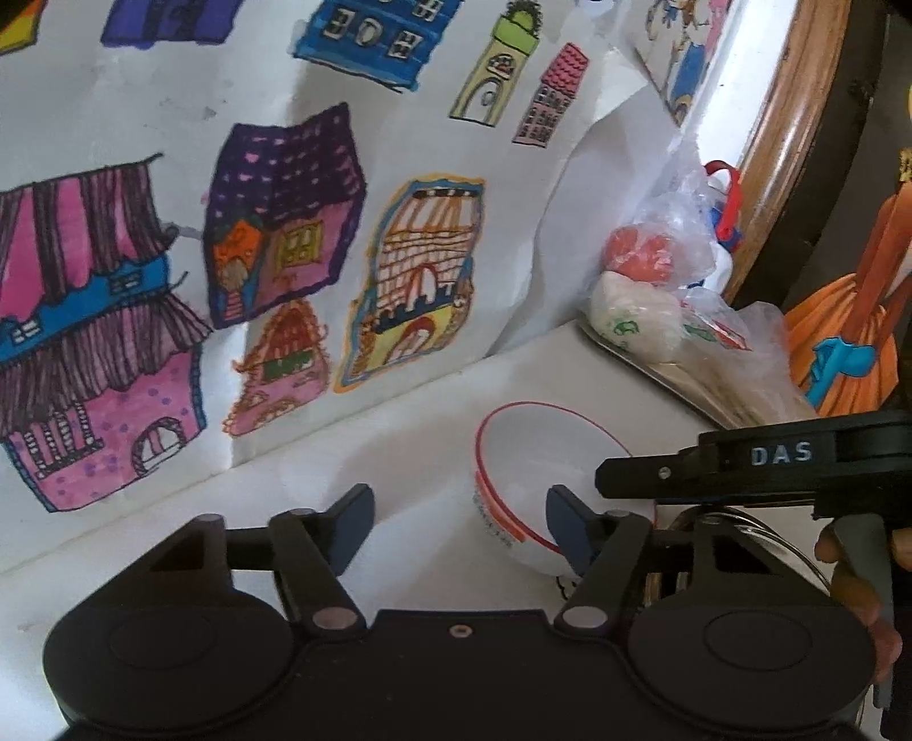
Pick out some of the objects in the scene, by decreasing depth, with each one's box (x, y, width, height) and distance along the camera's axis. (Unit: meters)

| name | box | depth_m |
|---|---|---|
| white bottle | [703, 242, 31, 53] | 0.394 |
| clear plastic bag | [602, 141, 114, 149] | 0.352 |
| metal tray | [576, 312, 160, 117] | 0.334 |
| white plastic bag | [587, 272, 97, 91] | 0.328 |
| white bowl with red rim | [474, 401, 182, 176] | 0.191 |

